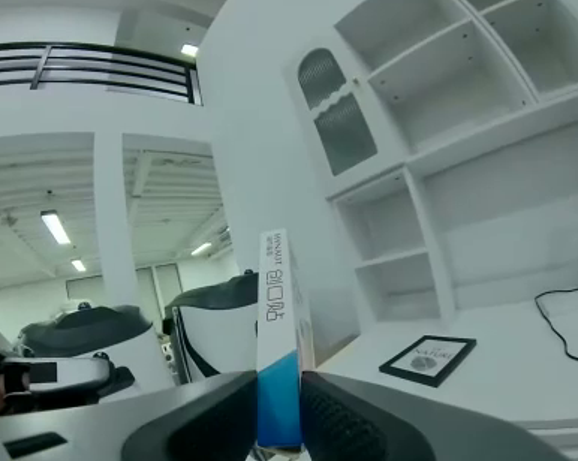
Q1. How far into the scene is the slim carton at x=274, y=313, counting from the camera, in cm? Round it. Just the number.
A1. 12

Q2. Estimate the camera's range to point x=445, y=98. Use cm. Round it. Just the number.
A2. 68

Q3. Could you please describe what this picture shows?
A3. A gripper holds a slim white and blue box in front of a white desk with shelves and a framed picture lying on it, with other robotic-looking equipment and a bright, high-ceilinged room in the background.

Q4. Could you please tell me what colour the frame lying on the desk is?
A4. The frame is black.

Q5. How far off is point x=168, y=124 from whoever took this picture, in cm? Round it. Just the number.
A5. 173

